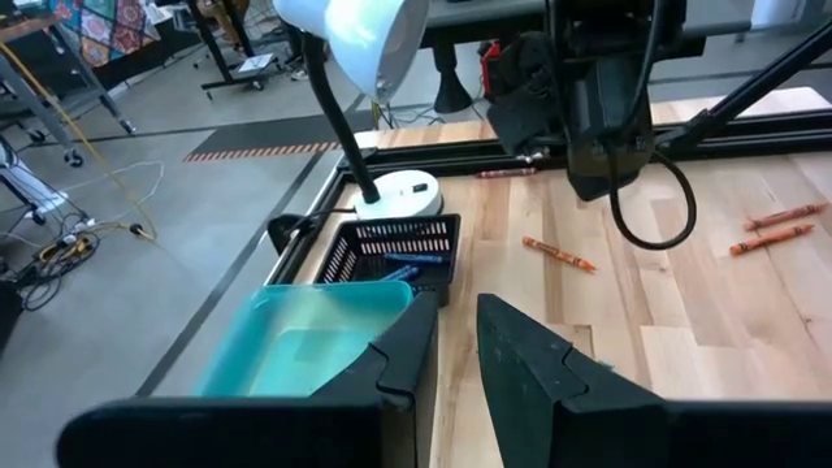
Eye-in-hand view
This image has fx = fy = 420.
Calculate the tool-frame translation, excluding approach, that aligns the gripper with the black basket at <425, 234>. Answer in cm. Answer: To line the gripper up with the black basket at <425, 234> in its own frame, it should move 0.4 centimetres left and 11.8 centimetres down.
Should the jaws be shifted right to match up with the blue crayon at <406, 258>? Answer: No
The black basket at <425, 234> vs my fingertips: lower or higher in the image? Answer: In the image, the black basket at <425, 234> appears higher than the fingertips.
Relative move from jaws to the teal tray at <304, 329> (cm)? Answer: Shift 14.3 centimetres left, 20.8 centimetres down and 32.0 centimetres forward.
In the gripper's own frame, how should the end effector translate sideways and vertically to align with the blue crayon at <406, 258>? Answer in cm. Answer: In the end effector's frame, pointing the fingers straight at the blue crayon at <406, 258> calls for a shift of 2.9 centimetres left and 14.7 centimetres down.
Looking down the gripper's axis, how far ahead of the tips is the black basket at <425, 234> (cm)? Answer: Roughly 39.3 centimetres ahead of the tips.
